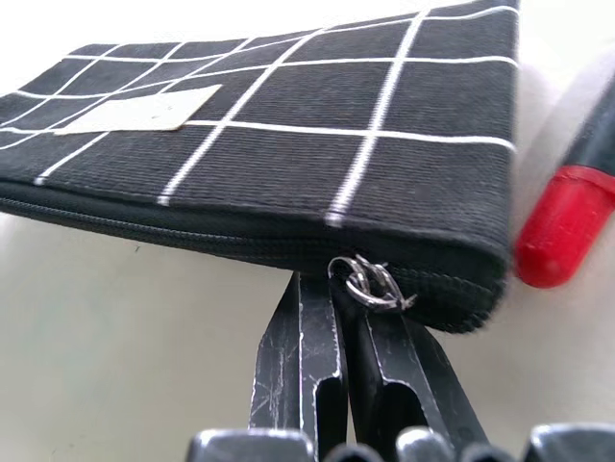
the spot at pixel 175,54 depth (centimetres): 18
camera-to-spot at pixel 257,87 distance (centimetres): 12
line length the spot at pixel 214,96 to the spot at pixel 136,181 (centimetres): 4
